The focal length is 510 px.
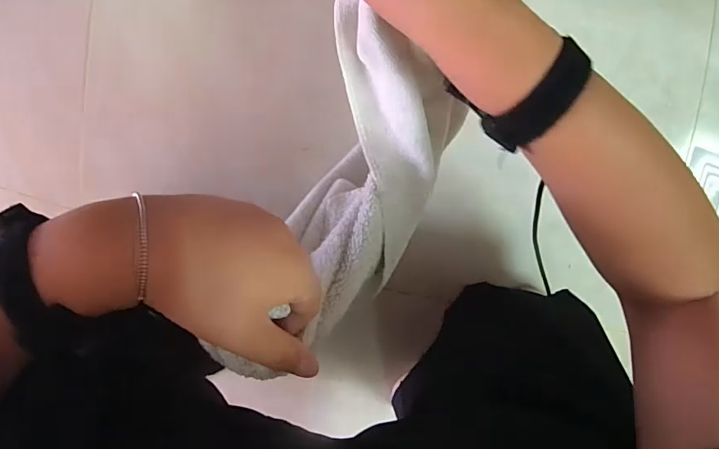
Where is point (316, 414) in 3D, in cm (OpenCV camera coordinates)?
(-5.9, 27.9, 70.0)

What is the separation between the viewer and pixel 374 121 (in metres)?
0.37

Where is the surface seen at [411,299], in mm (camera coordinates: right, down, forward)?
(68, 99, 657)

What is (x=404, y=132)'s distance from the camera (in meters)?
0.36

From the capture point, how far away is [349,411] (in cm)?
70.9

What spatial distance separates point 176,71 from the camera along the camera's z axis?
593 millimetres

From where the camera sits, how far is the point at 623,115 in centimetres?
24.1

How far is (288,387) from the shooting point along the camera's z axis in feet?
2.25

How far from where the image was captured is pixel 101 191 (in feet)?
2.21

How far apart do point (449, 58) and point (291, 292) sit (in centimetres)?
14.1

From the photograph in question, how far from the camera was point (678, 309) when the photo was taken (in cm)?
23.3

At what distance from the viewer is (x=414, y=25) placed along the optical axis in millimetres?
241

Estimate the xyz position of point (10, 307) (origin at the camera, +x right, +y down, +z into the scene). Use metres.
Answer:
(-0.155, 0.041, 0.186)
